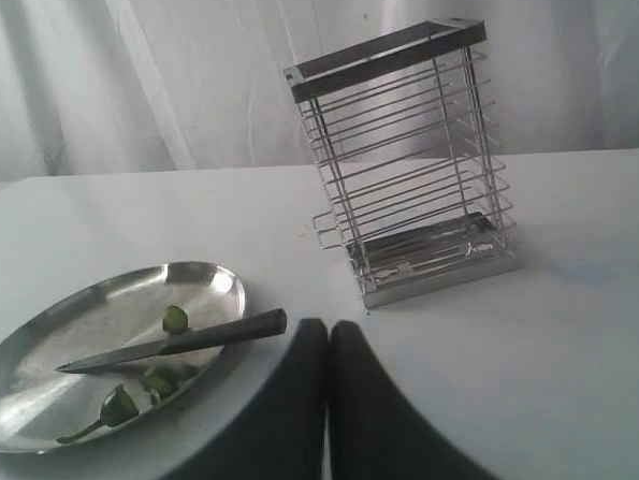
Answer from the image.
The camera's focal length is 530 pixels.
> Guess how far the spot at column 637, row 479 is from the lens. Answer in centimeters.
About 30.1 cm.
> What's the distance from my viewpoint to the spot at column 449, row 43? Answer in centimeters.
About 43.2 cm.
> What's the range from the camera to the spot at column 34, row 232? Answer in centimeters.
About 89.4 cm.
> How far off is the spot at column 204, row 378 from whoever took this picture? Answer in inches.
About 17.9 in.
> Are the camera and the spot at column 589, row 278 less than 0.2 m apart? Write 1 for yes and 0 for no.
0
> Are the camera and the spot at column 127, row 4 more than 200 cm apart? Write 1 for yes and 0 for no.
0
